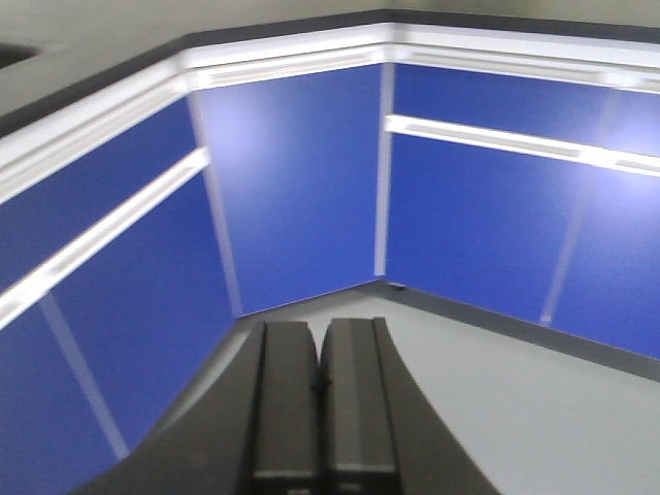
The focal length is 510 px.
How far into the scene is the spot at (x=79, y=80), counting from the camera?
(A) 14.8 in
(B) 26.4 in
(B)
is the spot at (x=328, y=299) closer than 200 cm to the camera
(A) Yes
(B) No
(A)
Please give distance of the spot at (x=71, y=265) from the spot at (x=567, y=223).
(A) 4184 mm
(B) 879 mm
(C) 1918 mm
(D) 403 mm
(B)
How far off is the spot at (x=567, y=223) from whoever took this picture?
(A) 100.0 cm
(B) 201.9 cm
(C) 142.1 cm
(A)
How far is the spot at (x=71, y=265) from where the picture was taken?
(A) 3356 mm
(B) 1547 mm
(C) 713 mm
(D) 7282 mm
(C)
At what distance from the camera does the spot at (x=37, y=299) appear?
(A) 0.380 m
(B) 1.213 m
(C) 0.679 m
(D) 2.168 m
(C)
